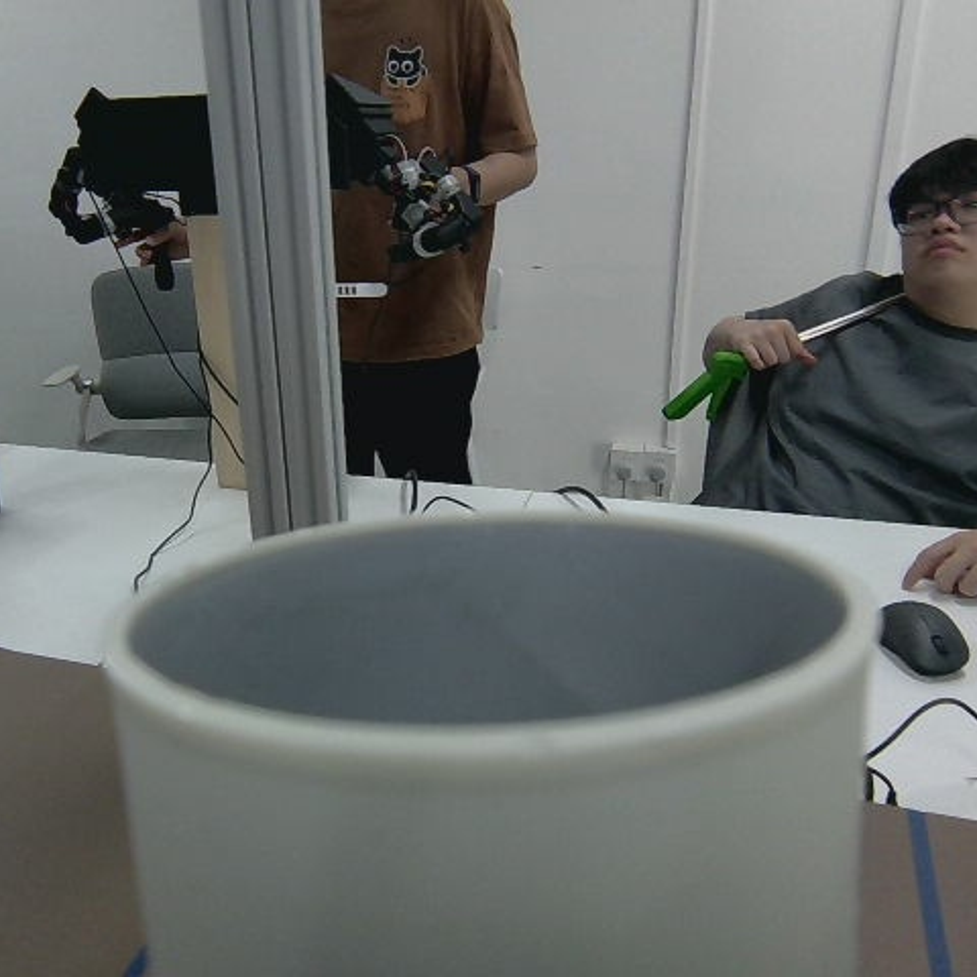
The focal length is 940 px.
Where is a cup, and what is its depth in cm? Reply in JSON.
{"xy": [473, 743], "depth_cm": 6.8}
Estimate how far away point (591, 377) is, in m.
2.496
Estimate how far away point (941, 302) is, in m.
1.342
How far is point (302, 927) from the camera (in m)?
0.072
